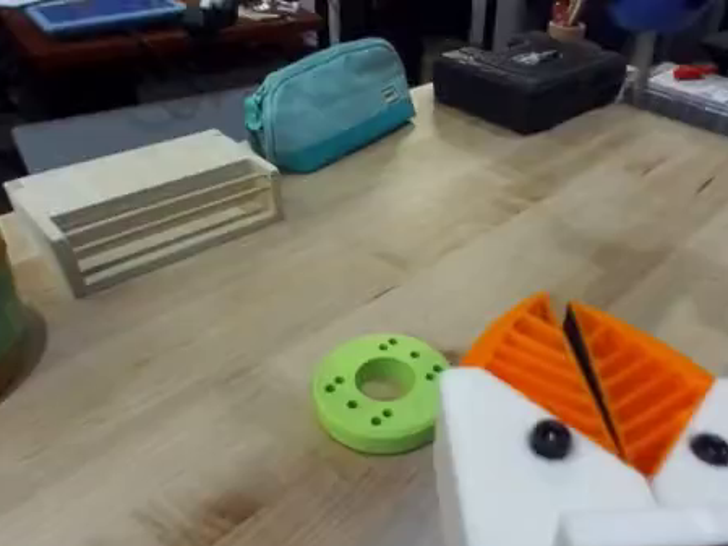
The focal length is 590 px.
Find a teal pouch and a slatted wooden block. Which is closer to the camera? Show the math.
Teal pouch: pixel (333, 99), depth: about 63.2 cm
Slatted wooden block: pixel (149, 204), depth: about 48.0 cm
Compare the depths: 48.0 < 63.2
Closer to the camera: slatted wooden block
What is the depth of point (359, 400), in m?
0.351
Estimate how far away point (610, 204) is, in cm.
60.3
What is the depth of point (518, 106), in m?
0.714
